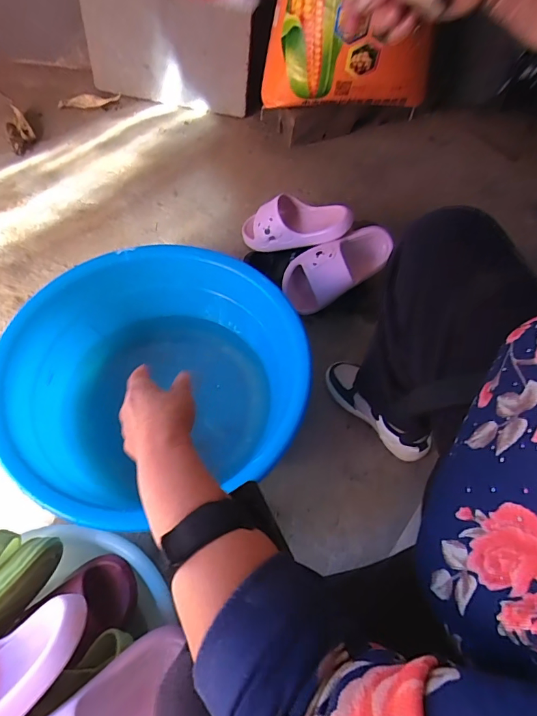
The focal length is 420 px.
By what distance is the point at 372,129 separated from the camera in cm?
130.3

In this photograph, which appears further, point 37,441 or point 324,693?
point 37,441

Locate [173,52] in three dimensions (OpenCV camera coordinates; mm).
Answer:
(-262, -841, 1144)

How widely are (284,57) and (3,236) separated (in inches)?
30.76

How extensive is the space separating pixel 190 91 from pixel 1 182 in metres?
0.568

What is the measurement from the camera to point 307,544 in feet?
2.145

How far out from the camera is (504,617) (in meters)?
0.203

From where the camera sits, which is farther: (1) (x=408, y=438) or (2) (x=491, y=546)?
(1) (x=408, y=438)

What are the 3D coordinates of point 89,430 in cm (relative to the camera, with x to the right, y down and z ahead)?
(-30.3, 12.3, 70.6)

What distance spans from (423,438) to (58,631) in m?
0.550

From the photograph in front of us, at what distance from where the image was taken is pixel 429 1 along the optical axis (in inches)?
11.45

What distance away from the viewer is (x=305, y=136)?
3.920ft

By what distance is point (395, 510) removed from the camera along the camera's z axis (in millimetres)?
687

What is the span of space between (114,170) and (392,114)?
0.841m

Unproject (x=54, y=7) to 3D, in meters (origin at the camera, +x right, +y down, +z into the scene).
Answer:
(-0.570, -0.933, 1.106)

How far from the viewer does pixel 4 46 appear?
1.246m

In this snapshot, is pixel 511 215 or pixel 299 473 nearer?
pixel 299 473

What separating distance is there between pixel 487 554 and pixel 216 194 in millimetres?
1004

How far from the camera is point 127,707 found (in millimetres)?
431

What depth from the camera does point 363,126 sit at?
4.209 ft

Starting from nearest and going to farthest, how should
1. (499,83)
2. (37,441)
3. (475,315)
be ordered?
(475,315), (37,441), (499,83)

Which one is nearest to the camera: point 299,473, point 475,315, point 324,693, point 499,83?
point 324,693

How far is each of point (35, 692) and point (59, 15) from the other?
1483 millimetres
